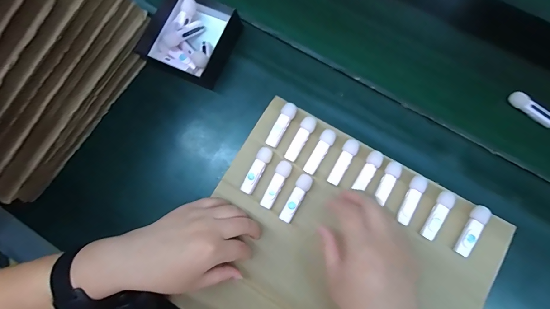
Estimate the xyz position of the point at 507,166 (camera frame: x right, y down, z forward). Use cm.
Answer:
(31.2, 1.7, 36.1)

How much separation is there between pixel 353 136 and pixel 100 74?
34.4 centimetres

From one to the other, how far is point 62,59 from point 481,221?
52.0 cm

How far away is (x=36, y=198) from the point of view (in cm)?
42.0

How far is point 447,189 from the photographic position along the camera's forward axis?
0.34 meters

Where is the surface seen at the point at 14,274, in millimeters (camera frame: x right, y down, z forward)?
(-262, 122, 316)

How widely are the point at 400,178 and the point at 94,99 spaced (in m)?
0.42

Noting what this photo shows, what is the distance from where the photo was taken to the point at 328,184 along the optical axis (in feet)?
1.21

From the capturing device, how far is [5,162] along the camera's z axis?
0.35 meters

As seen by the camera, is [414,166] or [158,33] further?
[158,33]

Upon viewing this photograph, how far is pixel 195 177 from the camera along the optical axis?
15.91 inches

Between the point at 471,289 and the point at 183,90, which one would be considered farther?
the point at 183,90

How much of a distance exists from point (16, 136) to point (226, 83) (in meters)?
0.24

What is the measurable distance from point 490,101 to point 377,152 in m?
0.19

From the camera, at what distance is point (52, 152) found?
15.62 inches

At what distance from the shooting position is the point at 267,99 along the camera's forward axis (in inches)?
16.24

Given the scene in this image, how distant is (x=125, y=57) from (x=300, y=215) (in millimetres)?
323

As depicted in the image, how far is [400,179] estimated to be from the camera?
35.6cm

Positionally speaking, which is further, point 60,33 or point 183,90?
point 183,90

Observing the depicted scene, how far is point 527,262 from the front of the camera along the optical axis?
0.33 meters

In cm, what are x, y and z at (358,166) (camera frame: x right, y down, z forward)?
(11.0, 1.6, 36.6)
